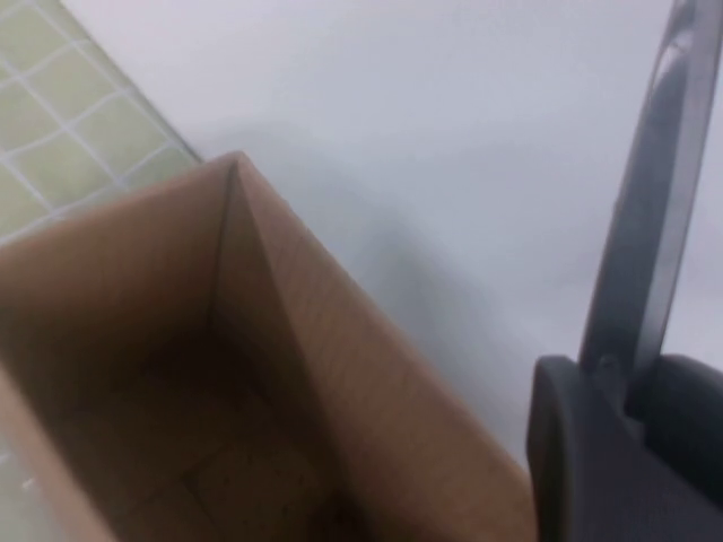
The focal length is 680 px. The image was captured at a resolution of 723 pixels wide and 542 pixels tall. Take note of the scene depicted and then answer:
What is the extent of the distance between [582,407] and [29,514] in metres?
0.270

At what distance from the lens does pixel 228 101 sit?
1.255 ft

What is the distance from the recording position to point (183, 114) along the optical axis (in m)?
0.419

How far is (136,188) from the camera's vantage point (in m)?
0.402

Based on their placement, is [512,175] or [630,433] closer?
[630,433]

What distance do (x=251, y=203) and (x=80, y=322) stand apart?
0.269ft

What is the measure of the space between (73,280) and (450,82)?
0.164 metres

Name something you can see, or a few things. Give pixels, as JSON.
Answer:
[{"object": "scissor blade", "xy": [653, 215]}]

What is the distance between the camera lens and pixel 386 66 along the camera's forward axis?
301 mm

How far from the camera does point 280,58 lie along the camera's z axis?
342mm

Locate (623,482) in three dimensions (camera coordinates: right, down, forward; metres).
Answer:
(0.030, 0.023, 0.077)

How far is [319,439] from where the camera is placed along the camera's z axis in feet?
1.068

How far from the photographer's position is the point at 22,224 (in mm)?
368

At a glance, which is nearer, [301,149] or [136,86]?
[301,149]

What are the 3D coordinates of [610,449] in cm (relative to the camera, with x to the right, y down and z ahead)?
(3.2, 2.1, 8.5)

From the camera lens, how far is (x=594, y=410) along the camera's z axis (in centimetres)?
9.6

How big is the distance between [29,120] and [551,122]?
1.009 ft

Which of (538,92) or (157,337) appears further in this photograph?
(157,337)
